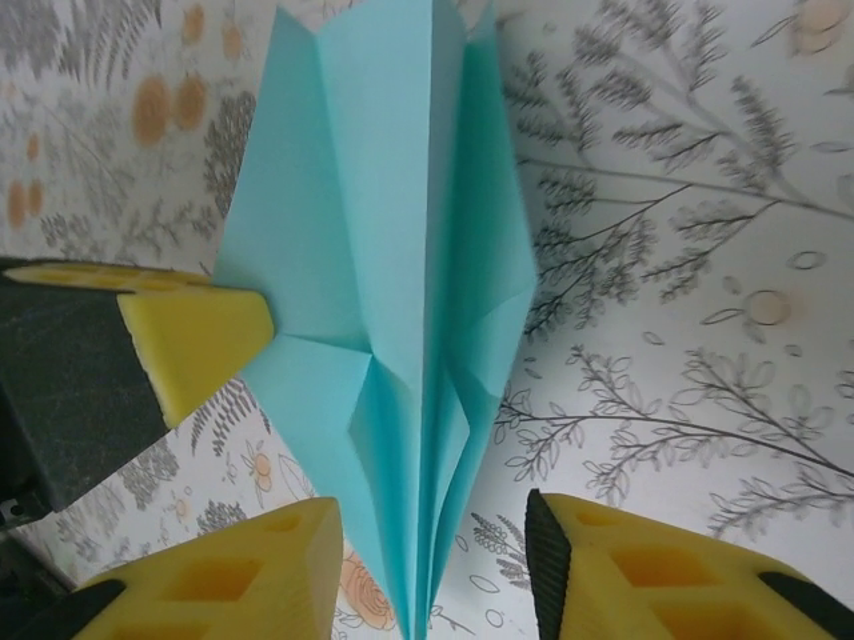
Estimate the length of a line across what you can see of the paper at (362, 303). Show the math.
Actual size ≈ 8.8 cm
Opposite edges: (215, 268), (517, 340)
Size in pixels = √((517 - 215)² + (340 - 268)²) = 310 px
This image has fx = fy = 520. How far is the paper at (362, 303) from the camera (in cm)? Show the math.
Distance from the camera = focal length · actual size / size in pixels = 520 · 8.8 / 310 = 14.8 cm
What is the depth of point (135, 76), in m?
0.303
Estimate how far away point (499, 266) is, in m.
0.142
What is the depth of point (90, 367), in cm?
12.1
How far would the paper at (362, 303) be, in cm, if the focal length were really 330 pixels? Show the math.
Distance from the camera = focal length · actual size / size in pixels = 330 · 8.8 / 310 = 9.4 cm
